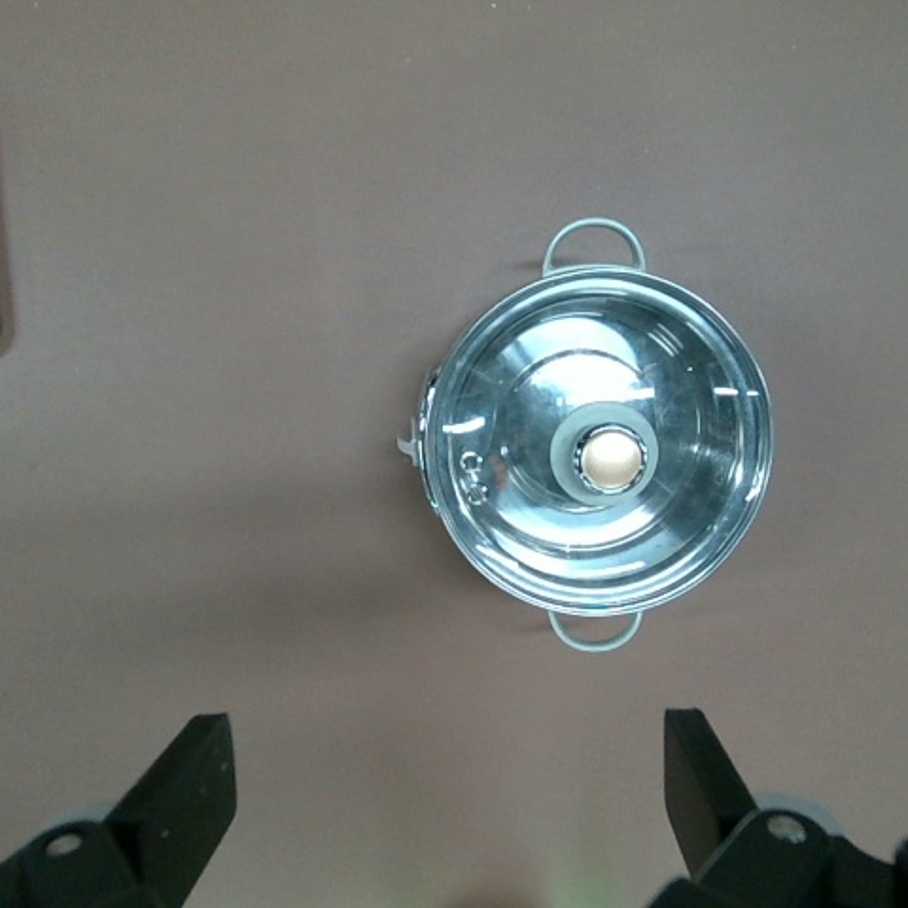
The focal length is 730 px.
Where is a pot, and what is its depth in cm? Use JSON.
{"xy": [589, 443], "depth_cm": 46.7}
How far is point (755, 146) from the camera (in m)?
0.60
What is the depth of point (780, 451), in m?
0.64
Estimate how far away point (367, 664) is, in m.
0.66
